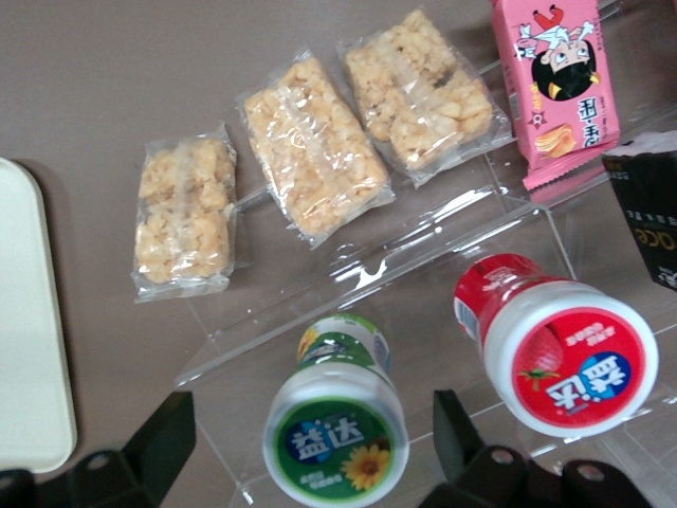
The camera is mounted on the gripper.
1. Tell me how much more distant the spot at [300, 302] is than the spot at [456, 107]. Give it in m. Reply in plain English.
Close to 0.08 m.
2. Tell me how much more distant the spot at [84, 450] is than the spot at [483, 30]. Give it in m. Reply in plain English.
Close to 0.08 m.
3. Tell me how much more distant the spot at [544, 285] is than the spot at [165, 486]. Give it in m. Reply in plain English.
Close to 0.04 m.
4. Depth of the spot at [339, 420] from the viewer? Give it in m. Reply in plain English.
0.15 m, roughly.
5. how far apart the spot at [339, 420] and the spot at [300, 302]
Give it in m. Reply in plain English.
0.17 m or so.
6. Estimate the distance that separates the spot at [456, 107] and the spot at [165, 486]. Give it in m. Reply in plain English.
My estimate is 0.23 m.
